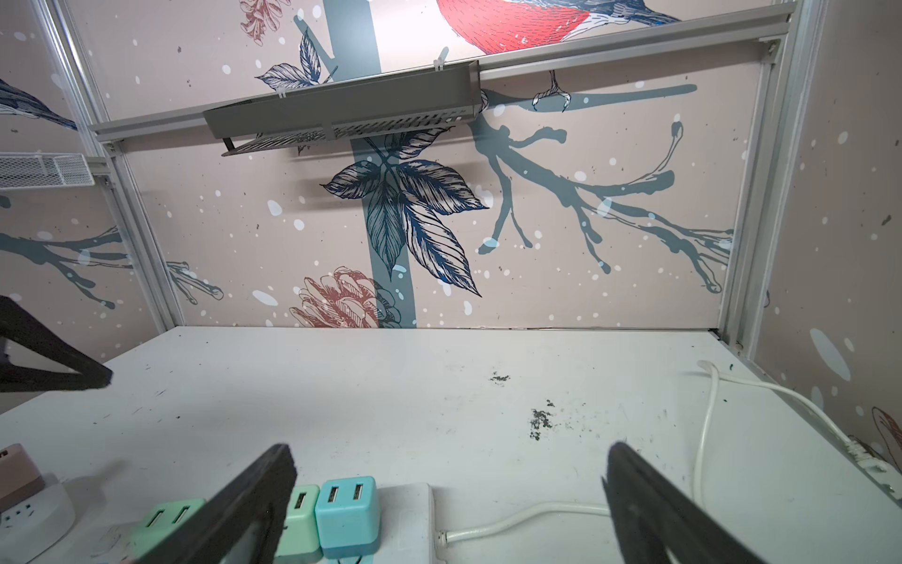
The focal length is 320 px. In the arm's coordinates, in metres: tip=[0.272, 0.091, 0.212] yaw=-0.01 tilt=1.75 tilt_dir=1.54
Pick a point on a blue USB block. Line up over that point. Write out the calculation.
Blue USB block: at (349, 500)
Where the gripper would land: below the picture
Offset right in the picture ≈ -0.079 m
Offset up in the picture ≈ 0.098 m
Picture right, in the arm's axes = (cos(yaw), sin(yaw)) = (cos(-0.01), sin(-0.01)) = (1.000, -0.010)
Picture up, in the arm's axes = (-sin(yaw), cos(yaw)) = (0.010, 1.000)
Move = offset right × picture right + offset up × picture up = -0.079 × (1.000, -0.010) + 0.098 × (0.010, 1.000) = (-0.078, 0.099) m
New position = tip + move = (0.272, 0.091) + (-0.078, 0.099) = (0.194, 0.190) m
Length of the move = √((-0.078)² + 0.099²) = 0.126 m
Lined up before the move (within 0.02 m)? 0.126 ≥ 0.02, so no
